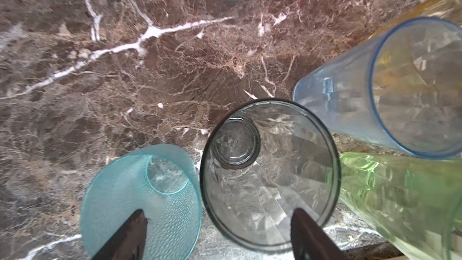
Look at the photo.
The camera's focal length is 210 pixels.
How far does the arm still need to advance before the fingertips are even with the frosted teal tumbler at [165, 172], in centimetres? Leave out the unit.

12.6

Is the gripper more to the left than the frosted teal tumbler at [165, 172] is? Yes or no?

No.

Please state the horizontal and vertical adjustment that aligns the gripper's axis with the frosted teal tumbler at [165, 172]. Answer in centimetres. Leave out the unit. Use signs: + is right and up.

(-6.2, -9.6)

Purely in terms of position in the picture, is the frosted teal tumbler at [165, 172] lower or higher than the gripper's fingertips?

Higher.

